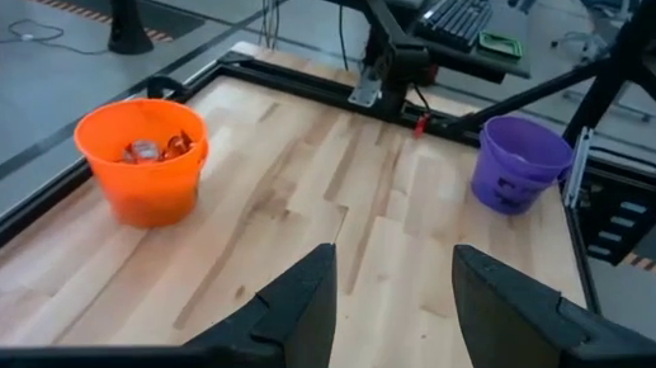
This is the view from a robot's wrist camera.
Which is more close to camera, the purple bucket at x=514, y=187 or the orange bucket at x=141, y=193?
It looks like the orange bucket is nearer.

In this image, is the orange bucket at x=141, y=193 narrower than 30 cm? Reply YES or NO.
YES

Width of the purple bucket at x=514, y=187 please.
Somewhere near 13.5 cm.

